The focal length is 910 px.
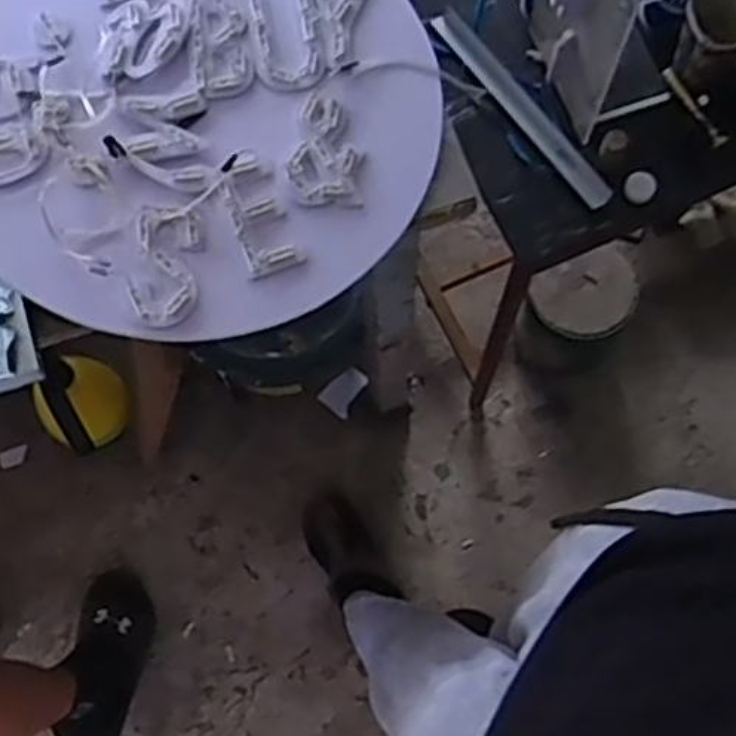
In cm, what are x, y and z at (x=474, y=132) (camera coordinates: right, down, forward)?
(12.3, -26.9, 106.9)

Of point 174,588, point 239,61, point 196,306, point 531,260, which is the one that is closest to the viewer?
point 196,306

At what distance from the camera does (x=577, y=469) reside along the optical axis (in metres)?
1.561

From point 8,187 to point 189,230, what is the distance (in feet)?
0.521

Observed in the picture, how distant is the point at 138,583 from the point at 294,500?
283 millimetres

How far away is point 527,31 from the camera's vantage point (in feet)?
3.704

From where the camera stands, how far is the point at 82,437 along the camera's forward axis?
1374 millimetres

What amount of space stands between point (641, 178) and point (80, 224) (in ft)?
1.976

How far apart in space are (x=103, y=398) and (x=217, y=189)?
0.713 m

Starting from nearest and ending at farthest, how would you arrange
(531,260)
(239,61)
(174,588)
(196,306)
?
(196,306) < (239,61) < (531,260) < (174,588)

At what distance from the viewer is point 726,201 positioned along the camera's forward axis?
1.553 metres

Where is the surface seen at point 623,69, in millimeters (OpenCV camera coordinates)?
(309, -358, 1118)

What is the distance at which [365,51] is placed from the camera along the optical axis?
0.873 metres

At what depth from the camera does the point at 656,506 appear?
637 millimetres

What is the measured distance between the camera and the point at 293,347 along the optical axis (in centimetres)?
127.0

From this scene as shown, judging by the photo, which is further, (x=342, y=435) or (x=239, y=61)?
(x=342, y=435)

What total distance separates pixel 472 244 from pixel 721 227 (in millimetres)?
431

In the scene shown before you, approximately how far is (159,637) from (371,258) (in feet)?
2.942

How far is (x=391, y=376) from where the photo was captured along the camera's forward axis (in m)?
1.509

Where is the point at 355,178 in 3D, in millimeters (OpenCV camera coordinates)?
(-11, -167, 827)

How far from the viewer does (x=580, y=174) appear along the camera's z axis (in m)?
1.029

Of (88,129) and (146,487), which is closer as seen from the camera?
(88,129)

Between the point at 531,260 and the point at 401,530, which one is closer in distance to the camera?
the point at 531,260
